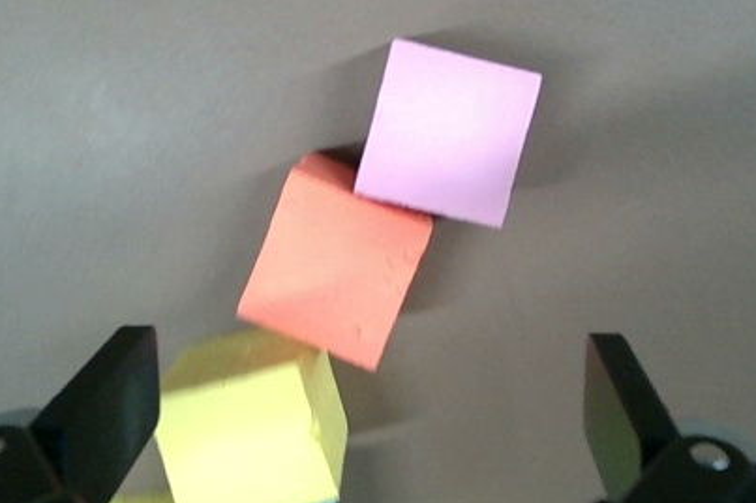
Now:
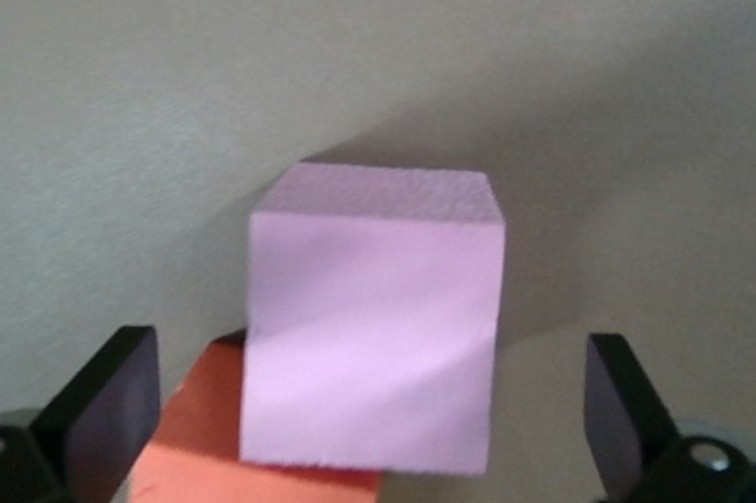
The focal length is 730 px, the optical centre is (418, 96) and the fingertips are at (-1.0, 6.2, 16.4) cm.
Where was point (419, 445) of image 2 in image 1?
[461, 200]
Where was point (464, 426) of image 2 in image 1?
[491, 192]
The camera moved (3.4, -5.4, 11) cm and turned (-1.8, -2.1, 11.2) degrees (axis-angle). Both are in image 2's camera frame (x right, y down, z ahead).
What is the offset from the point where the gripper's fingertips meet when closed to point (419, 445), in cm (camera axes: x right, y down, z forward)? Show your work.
In image 1: (461, 200)
Lens distortion: small
With the camera's turn undone = (461, 200) rotated by (1.8, 2.1, -11.2) degrees = (505, 164)
Parallax in y = 164 - 445 = -281 px
Pixels from centre = 164 - 96 = 68 px
Depth = (focal length × move down - pixels from centre × move ahead) / parallax = (730 × (-5.4) - 68 × 11) / (-281) = (-3942 - 748) / (-281) = -4690 / (-281) = 16.7 cm
Right of the camera = (x - centre x) × depth / focal length = (419 - 418) × 16.7 / 730 = 0.0 cm
Down from the camera = (y - centre y) × depth / focal length = (445 - 96) × 16.7 / 730 = 8.0 cm
From the fingertips = (right, down, depth) - fingertips = (0.0, 8.0, 16.7) - (-1.0, 6.2, 16.4) = (1.0, 1.8, 0.3) cm
If I closed now, would that point be between the fingertips? no
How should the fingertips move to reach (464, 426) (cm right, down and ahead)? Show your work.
In image 1: (491, 192)
Lens distortion: small
With the camera's turn undone = (491, 192) rotated by (1.8, 2.1, -11.2) degrees = (533, 151)
Parallax in y = 151 - 426 = -275 px
Pixels from centre = 151 - 96 = 55 px
Depth = (focal length × move down - pixels from centre × move ahead) / parallax = (730 × (-5.4) - 55 × 11) / (-275) = (-3942 - 605) / (-275) = -4547 / (-275) = 16.5 cm
Right of the camera = (x - centre x) × depth / focal length = (464 - 418) × 16.5 / 730 = 1.0 cm
Down from the camera = (y - centre y) × depth / focal length = (426 - 96) × 16.5 / 730 = 7.5 cm
From the fingertips = (right, down, depth) - fingertips = (1.0, 7.5, 16.5) - (-1.0, 6.2, 16.4) = (2.0, 1.3, 0.1) cm
If I closed now, would that point be between the fingertips? maybe
